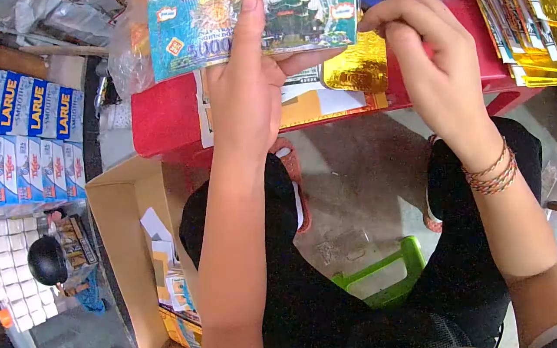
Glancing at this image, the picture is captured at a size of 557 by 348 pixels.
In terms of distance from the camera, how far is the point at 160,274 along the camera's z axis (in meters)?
0.90

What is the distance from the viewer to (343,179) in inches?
28.81

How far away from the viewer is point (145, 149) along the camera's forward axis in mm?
345

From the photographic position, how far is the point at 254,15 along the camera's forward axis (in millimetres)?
151

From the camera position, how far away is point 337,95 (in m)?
0.25

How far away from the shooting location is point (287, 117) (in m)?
0.27

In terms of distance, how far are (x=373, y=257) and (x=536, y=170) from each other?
0.55 m

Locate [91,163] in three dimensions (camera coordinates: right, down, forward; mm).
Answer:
(-826, -53, 959)

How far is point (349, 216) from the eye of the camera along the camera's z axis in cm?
73.3

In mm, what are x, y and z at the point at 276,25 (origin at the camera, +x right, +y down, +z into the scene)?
(-5, -102, 165)

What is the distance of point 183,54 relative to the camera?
0.16 metres

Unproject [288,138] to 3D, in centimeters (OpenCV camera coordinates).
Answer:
(2.7, -10.2, 76.7)

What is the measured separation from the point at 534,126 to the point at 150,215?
139.2 cm

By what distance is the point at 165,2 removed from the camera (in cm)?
14.7
